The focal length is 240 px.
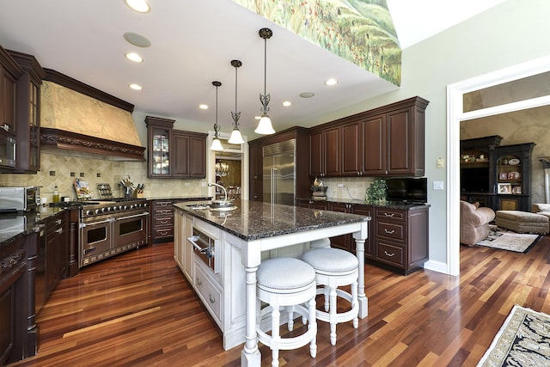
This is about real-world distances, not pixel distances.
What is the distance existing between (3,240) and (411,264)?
147 inches

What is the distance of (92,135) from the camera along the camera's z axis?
3.41 metres

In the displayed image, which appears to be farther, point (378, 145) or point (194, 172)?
point (194, 172)

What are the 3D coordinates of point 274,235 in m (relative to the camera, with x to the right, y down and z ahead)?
(0.00, 0.33, 1.48)

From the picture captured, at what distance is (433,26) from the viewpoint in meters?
3.14

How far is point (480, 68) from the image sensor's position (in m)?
2.80

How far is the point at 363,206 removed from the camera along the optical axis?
346cm

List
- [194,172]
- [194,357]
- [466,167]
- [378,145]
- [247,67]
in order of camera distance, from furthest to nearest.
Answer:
[466,167] > [194,172] > [378,145] > [247,67] > [194,357]

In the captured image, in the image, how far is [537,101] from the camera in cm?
250

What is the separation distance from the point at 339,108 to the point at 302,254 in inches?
134

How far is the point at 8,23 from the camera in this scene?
6.97ft

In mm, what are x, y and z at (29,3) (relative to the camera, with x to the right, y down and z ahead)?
(-1956, -1439, 1882)

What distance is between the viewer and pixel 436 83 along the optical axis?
10.5ft

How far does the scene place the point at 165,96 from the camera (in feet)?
12.9

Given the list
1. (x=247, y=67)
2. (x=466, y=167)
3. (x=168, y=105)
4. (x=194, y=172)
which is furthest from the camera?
(x=466, y=167)

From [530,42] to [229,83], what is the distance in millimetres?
3452

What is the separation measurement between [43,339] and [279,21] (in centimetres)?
318

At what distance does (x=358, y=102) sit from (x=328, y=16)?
1973mm

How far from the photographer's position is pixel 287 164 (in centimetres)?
500

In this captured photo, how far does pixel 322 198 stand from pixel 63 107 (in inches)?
164

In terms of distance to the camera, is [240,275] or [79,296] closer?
[240,275]

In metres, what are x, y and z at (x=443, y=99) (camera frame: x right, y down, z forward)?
(2.23, -1.12, 3.13)

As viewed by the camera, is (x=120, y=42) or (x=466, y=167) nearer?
(x=120, y=42)
